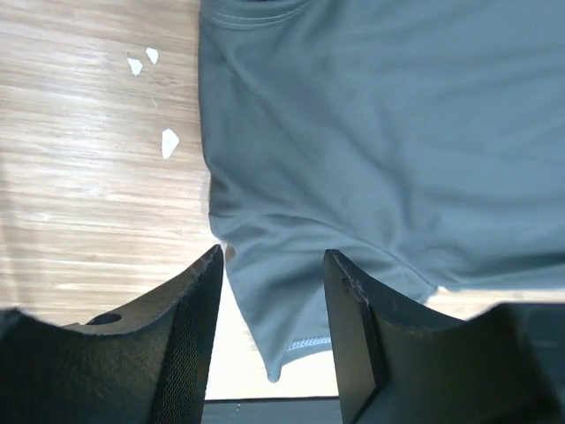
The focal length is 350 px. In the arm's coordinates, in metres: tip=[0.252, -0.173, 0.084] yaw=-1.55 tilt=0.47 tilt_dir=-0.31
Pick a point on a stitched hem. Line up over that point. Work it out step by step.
Stitched hem: at (230, 13)
Spot straight below the gripper: (257, 193)
Error right in the picture ≈ -0.011 m
Error up in the picture ≈ 0.097 m
Picture right, in the arm's axes = (cos(yaw), sin(yaw)) = (cos(-1.55), sin(-1.55)) = (0.021, -1.000)
Picture up, in the arm's axes = (-sin(yaw), cos(yaw)) = (1.000, 0.021)
Move = error right × picture right + error up × picture up = -0.011 × (0.021, -1.000) + 0.097 × (1.000, 0.021) = (0.097, 0.013) m
Target = tip + move = (0.252, -0.173) + (0.097, 0.013) = (0.349, -0.160) m
Length of the move = √(0.097² + 0.013²) = 0.098 m
Lined up already (within 0.02 m)? 0.098 ≥ 0.02, so no
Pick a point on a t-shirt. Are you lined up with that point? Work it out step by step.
T-shirt: at (385, 132)
Spot straight below the gripper: (257, 193)
Error right in the picture ≈ 0.078 m
Error up in the picture ≈ 0.036 m
Picture right, in the arm's axes = (cos(yaw), sin(yaw)) = (cos(-1.55), sin(-1.55)) = (0.021, -1.000)
Picture up, in the arm's axes = (-sin(yaw), cos(yaw)) = (1.000, 0.021)
Move = error right × picture right + error up × picture up = 0.078 × (0.021, -1.000) + 0.036 × (1.000, 0.021) = (0.038, -0.077) m
Target = tip + move = (0.252, -0.173) + (0.038, -0.077) = (0.290, -0.250) m
Length of the move = √(0.038² + (-0.077)²) = 0.086 m
Lined up (within 0.02 m)? 0.086 ≥ 0.02, so no
